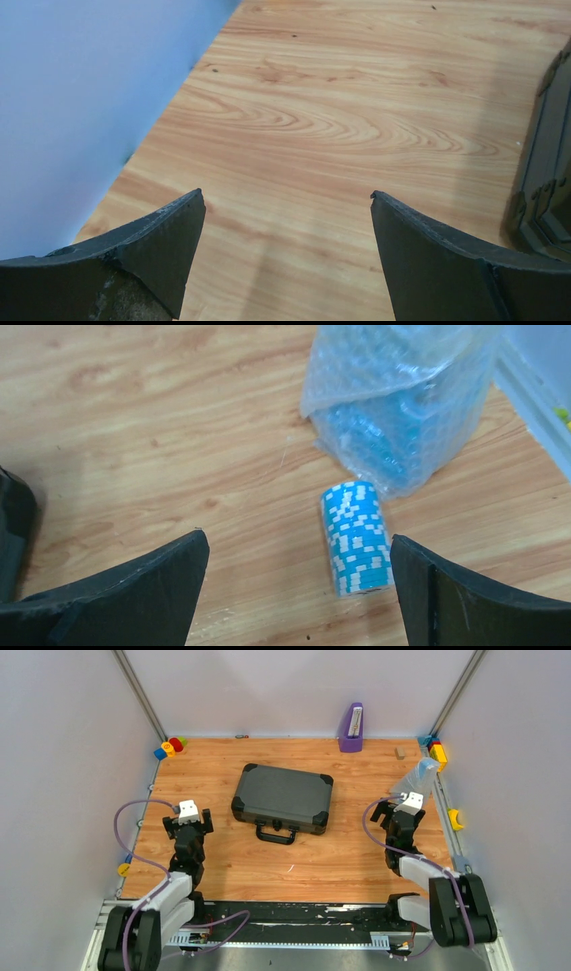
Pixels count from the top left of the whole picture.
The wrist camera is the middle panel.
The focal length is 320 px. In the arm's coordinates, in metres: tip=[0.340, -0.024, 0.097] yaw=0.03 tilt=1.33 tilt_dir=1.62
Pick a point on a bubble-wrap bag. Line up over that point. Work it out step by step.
Bubble-wrap bag: pixel (396, 400)
Where the gripper would land: (314, 576)
Offset right in the image ~ 0.055 m
Offset up in the image ~ 0.080 m
Image right, in the arm's axes = (cos(yaw), sin(yaw)) = (cos(0.03), sin(0.03)) = (1.000, 0.030)
Image up, in the arm's axes = (-sin(yaw), cos(yaw)) = (-0.030, 1.000)
Move = offset right * image right + offset up * image up = 0.055 * (1.000, 0.030) + 0.080 * (-0.030, 1.000) = (0.053, 0.082) m
Target = tip + move = (0.340, -0.024) + (0.053, 0.082) = (0.393, 0.058) m
Distance to move = sqrt(0.053**2 + 0.082**2) = 0.098 m
Lined up already (within 0.02 m)? 0.098 >= 0.02, so no
